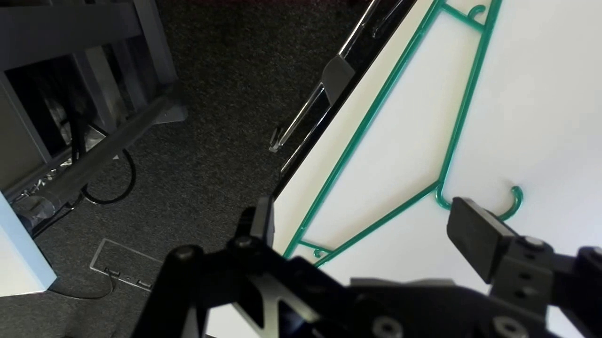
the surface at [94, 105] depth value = 74.9 centimetres
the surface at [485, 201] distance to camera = 38.9 centimetres
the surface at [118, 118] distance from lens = 97.5 centimetres
